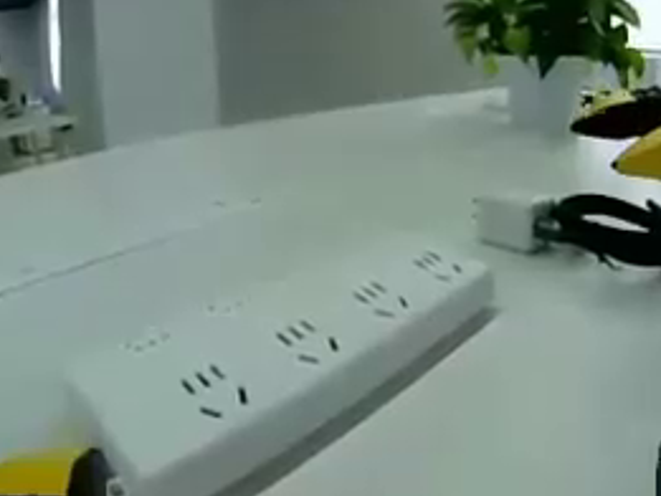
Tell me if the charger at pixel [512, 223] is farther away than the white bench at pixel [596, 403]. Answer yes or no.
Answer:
yes
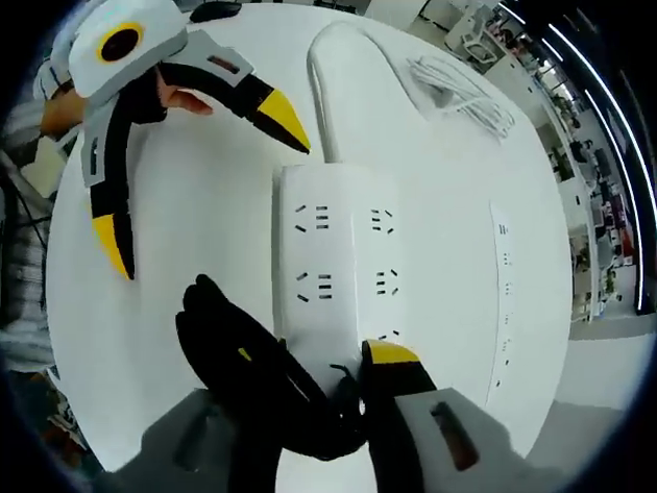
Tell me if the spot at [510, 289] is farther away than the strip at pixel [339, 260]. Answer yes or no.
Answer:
yes
